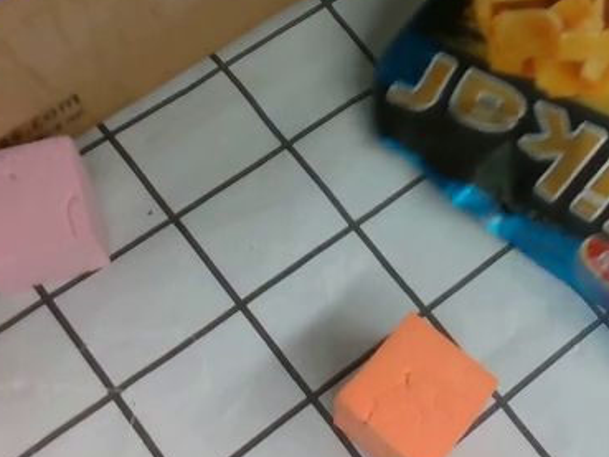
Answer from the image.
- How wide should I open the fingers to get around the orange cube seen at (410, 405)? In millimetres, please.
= 34
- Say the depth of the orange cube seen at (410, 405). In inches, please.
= 11.3
